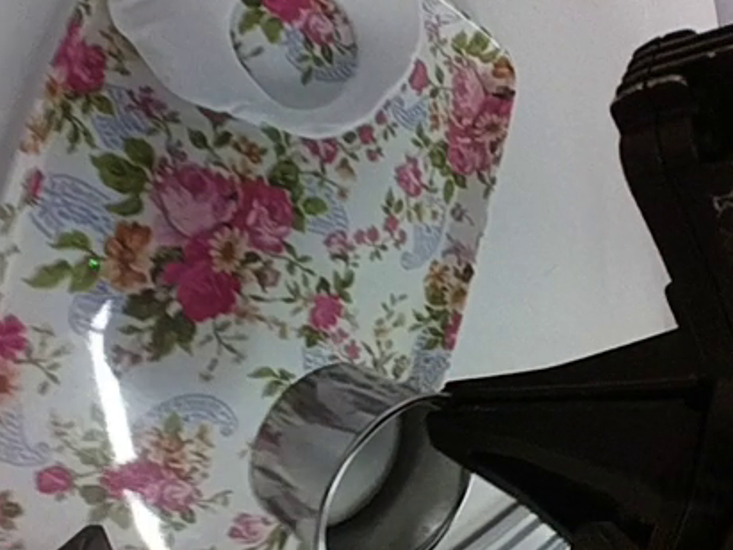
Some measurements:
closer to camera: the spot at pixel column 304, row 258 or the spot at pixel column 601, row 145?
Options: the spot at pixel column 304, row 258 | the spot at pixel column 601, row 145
the spot at pixel column 304, row 258
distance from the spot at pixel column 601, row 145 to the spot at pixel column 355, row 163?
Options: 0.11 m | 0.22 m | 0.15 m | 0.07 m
0.22 m
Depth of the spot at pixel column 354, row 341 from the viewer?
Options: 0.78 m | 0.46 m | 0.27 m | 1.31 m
0.27 m
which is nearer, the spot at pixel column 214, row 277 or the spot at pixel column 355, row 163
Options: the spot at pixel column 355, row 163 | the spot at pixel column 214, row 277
the spot at pixel column 214, row 277
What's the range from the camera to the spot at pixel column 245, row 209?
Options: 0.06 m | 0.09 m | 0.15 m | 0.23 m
0.23 m
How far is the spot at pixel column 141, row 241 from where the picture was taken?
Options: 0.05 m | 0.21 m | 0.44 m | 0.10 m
0.21 m
